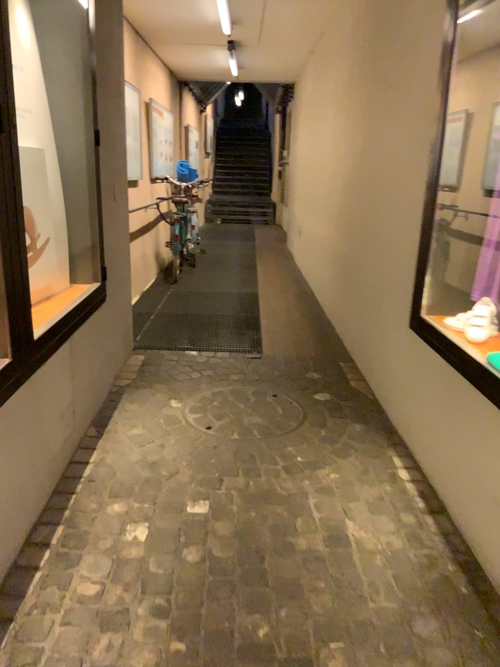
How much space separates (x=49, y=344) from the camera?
2.00 metres

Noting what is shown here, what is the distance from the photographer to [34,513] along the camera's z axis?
6.36ft

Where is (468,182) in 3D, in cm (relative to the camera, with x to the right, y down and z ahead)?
(92, -60, 234)

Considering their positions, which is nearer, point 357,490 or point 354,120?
point 357,490

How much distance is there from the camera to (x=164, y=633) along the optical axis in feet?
5.08

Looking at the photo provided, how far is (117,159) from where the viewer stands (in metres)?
2.83

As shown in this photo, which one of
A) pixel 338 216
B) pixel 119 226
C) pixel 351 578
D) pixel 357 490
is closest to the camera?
pixel 351 578

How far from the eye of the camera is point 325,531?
79.5 inches

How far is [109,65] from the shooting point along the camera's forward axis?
2600mm

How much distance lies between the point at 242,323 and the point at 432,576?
117 inches

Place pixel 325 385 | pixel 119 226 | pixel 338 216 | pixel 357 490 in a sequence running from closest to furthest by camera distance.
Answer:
pixel 357 490 < pixel 119 226 < pixel 325 385 < pixel 338 216

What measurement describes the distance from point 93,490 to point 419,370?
150cm

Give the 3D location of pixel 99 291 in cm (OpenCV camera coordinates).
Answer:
(-73, -17, 269)

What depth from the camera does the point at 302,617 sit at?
1.63 metres

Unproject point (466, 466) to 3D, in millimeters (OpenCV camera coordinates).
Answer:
(780, 504, 1996)

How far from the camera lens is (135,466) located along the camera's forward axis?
7.86 feet

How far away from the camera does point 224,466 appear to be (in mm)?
2426

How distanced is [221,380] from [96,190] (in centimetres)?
132

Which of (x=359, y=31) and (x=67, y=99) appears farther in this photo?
(x=359, y=31)

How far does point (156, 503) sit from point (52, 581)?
1.65 feet

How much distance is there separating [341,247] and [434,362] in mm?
2262

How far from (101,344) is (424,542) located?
70.8 inches

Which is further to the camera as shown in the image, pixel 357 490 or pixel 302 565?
pixel 357 490
